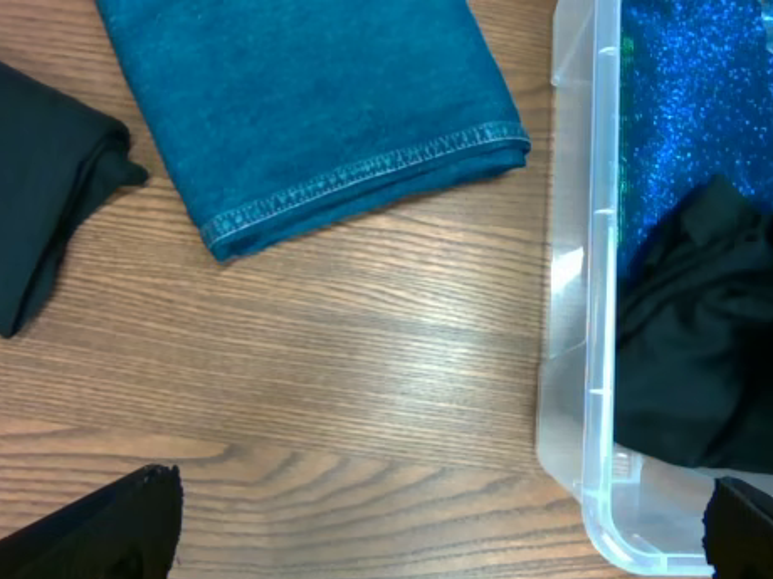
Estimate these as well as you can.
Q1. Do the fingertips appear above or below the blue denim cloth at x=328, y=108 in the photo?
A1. Below

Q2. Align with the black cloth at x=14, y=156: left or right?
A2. Left

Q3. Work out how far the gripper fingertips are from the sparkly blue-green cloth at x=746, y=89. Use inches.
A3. 15.8 inches

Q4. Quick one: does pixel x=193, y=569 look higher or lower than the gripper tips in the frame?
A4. Lower

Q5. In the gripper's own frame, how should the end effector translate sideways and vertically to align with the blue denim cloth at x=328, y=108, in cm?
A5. 6.6 centimeters left and 3.5 centimeters up

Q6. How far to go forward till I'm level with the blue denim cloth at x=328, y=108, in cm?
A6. 26.6 centimeters

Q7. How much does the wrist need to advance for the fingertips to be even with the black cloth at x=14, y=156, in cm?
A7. 23.7 centimeters

